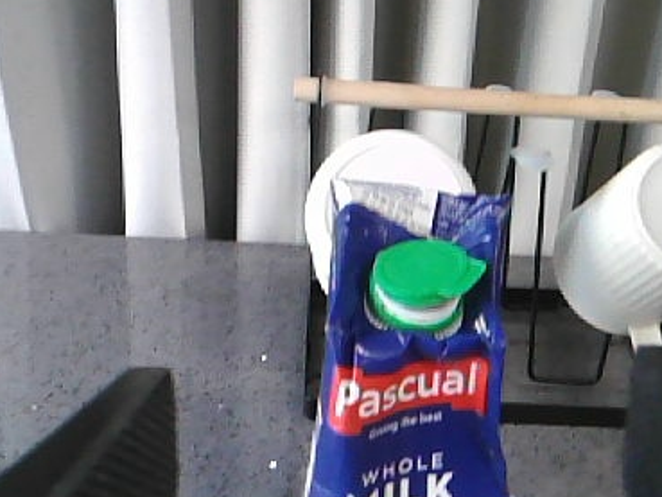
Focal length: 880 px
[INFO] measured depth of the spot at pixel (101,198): 71 cm
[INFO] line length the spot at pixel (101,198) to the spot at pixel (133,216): 4 cm
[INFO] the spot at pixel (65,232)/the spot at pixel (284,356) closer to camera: the spot at pixel (284,356)
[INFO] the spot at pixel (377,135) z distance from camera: 44 cm
